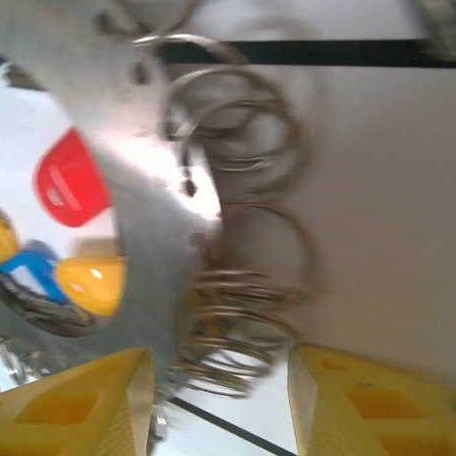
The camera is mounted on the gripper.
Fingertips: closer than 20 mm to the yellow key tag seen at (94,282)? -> No
